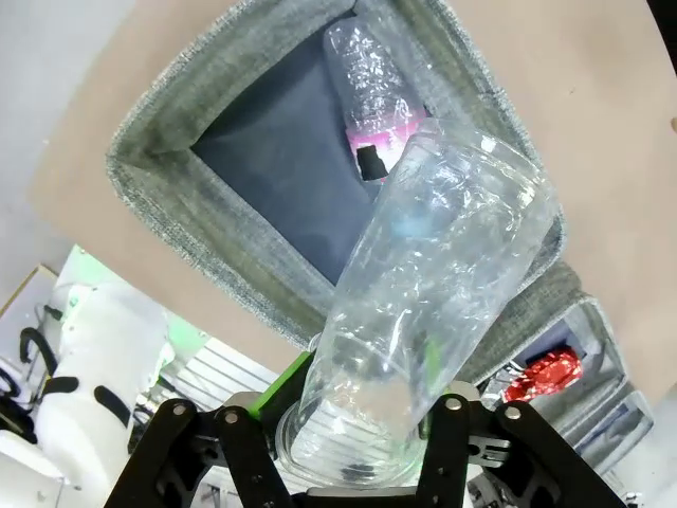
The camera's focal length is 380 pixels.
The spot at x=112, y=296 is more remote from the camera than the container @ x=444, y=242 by 346 mm.
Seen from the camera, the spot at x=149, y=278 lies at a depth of 333 mm.
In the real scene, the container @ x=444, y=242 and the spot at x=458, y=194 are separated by 15 mm, point to point.
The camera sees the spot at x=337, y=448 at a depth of 110 mm.
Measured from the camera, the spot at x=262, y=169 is 295 mm away.
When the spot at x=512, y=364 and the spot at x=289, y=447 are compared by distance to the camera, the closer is the spot at x=289, y=447.
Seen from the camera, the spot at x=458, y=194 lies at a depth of 108 mm.
